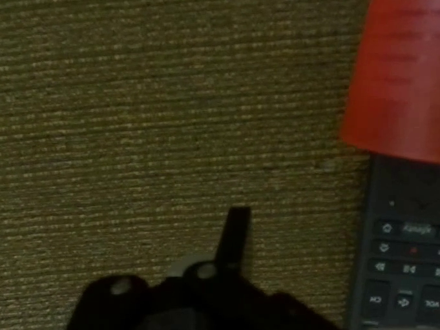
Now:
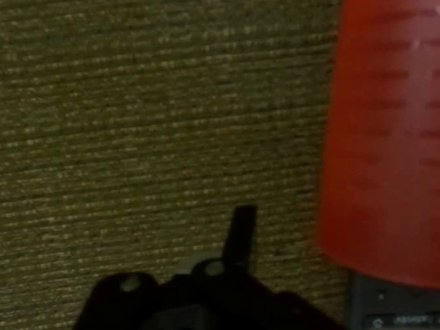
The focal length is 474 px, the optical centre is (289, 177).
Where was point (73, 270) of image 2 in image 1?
[143, 172]
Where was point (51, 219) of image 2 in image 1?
[129, 125]
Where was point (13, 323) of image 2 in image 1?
[92, 218]
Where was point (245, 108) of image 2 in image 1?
[297, 34]
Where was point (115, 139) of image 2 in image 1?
[186, 57]
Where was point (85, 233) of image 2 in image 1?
[156, 139]
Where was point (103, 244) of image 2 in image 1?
[170, 150]
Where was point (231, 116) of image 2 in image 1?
[284, 40]
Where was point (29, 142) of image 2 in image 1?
[116, 57]
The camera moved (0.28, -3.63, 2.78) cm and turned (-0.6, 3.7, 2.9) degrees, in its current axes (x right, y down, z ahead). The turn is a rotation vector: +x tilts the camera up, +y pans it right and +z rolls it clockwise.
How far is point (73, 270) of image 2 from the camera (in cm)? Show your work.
Match in image 1: (143, 172)
Lens distortion: small
With the camera's turn undone = (143, 172) rotated by (0.6, -3.7, -2.9) degrees = (109, 175)
Parallax in y = 175 - 270 = -95 px
Pixels from centre = 175 - 177 = -2 px
Depth = (focal length × move down - pixels from centre × move ahead) / parallax = (474 × (-3.63) - (-2) × 2.78) / (-95) = (-1720.62 - (-5.56)) / (-95) = -1715.06 / (-95) = 18.1 cm
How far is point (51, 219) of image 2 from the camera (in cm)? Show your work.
Match in image 1: (129, 125)
Lens distortion: small
With the camera's turn undone = (129, 125) rotated by (0.6, -3.7, -2.9) degrees = (91, 128)
Parallax in y = 128 - 219 = -91 px
Pixels from centre = 128 - 177 = -49 px
Depth = (focal length × move down - pixels from centre × move ahead) / parallax = (474 × (-3.63) - (-49) × 2.78) / (-91) = (-1720.62 - (-136.22)) / (-91) = -1584.4 / (-91) = 17.4 cm
